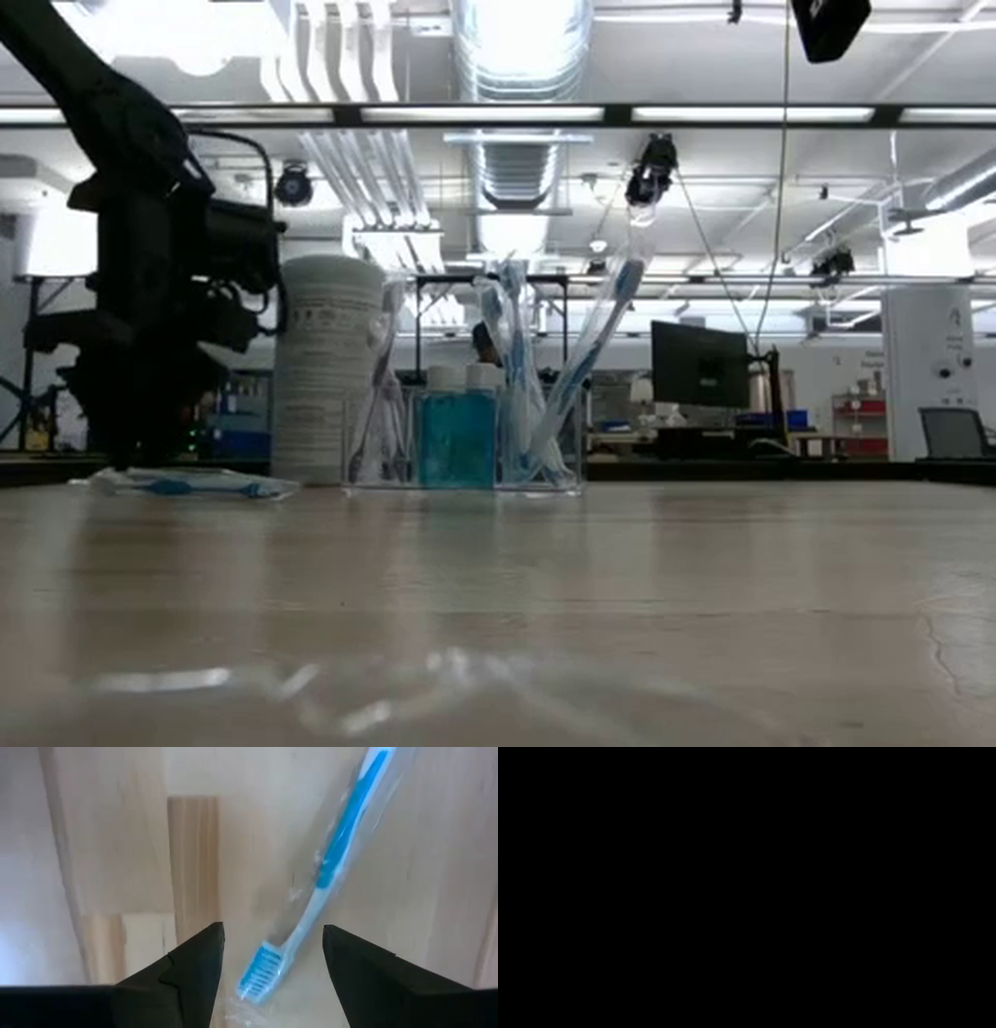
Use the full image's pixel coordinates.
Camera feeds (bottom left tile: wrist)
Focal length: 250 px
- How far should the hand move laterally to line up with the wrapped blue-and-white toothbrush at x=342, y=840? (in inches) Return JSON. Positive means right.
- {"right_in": 1}
